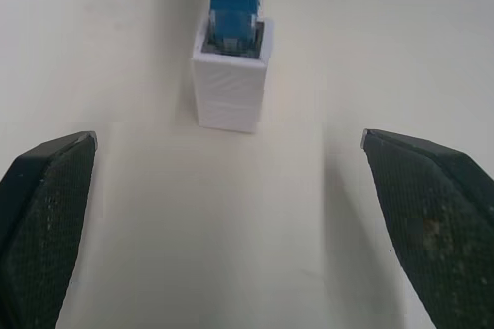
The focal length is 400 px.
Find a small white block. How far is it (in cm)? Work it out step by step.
Location: (229, 83)
Endpoints: (192, 67), (265, 77)
Span in the image = √((265 - 192)² + (77 - 67)²) = 74 px
True span ≈ 1.9 cm
Depth = focal length × true span / span in the image = 400 × 1.9 / 74 = 10.3 cm
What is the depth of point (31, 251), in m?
0.06
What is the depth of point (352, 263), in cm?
10.8
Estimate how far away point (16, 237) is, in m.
0.06
